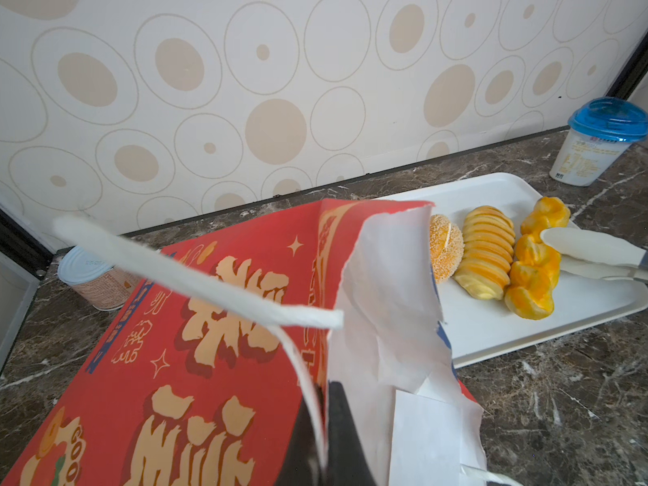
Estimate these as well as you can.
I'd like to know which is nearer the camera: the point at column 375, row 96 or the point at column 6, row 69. Comparing the point at column 375, row 96 with the point at column 6, row 69, the nearer to the camera is the point at column 6, row 69.
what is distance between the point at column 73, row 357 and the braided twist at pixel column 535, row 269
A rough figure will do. The estimated distance from the braided twist at pixel column 535, row 269 to the point at column 73, row 357 is 22 in.
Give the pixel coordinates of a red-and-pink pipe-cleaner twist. I can't answer that: there isn't a red-and-pink pipe-cleaner twist in the photo.
